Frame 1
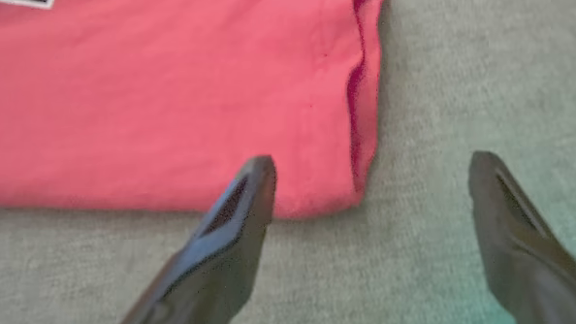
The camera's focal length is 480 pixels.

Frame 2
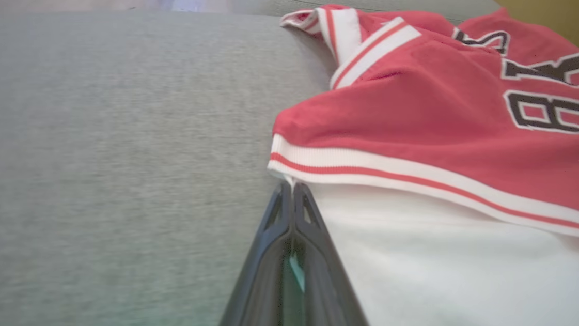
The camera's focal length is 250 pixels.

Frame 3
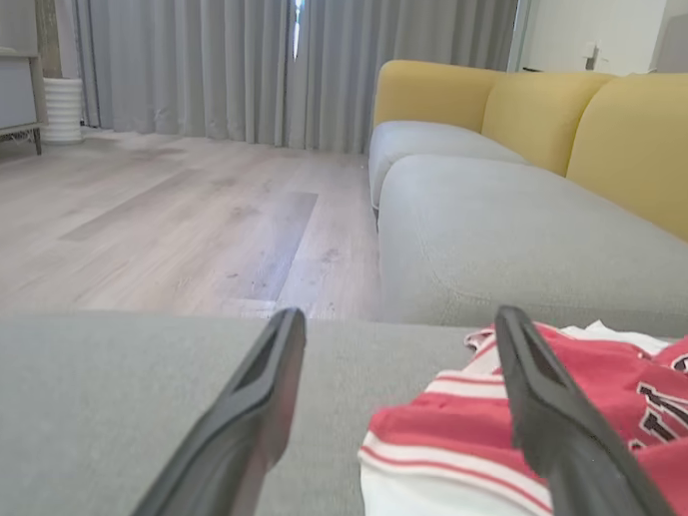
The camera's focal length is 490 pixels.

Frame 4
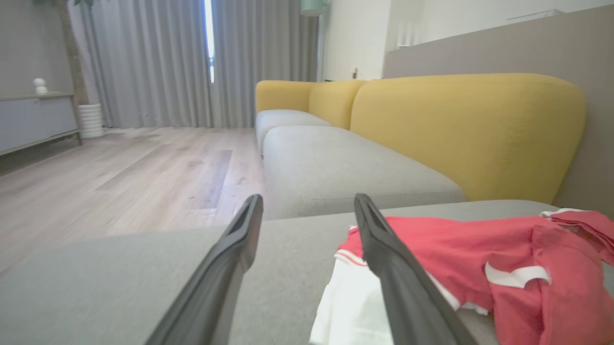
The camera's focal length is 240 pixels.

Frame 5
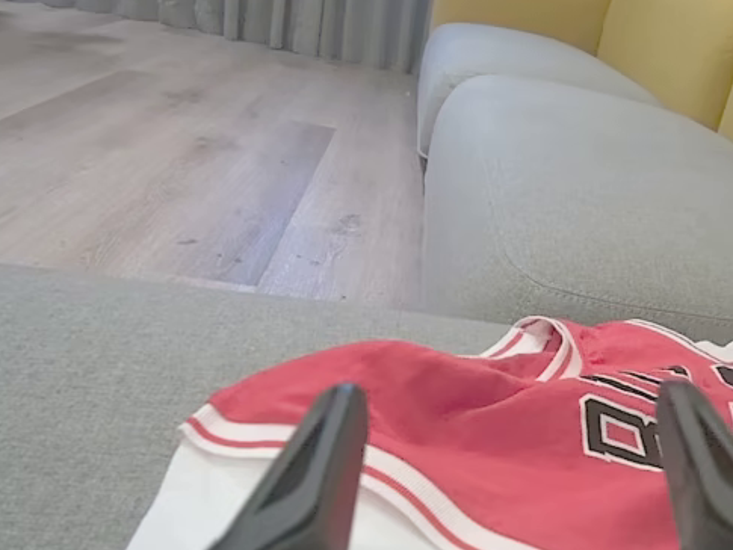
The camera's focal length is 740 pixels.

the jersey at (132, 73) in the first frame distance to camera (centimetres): 18
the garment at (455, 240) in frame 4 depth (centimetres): 26
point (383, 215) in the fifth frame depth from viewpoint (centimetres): 170
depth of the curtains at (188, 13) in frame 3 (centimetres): 343
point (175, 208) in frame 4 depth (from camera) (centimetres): 117
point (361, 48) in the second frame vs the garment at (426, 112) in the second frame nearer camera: garment at (426, 112) in the second frame
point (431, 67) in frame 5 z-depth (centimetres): 207
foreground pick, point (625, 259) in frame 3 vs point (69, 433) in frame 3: point (69, 433) in frame 3
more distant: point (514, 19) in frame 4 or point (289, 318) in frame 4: point (514, 19) in frame 4
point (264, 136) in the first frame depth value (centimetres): 14
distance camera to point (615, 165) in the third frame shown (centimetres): 127
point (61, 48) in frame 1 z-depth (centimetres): 20
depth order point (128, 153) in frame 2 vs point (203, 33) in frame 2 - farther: point (203, 33) in frame 2
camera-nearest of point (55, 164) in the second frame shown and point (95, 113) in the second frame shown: point (55, 164) in the second frame shown
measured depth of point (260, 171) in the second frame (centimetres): 11
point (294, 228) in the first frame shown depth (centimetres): 13
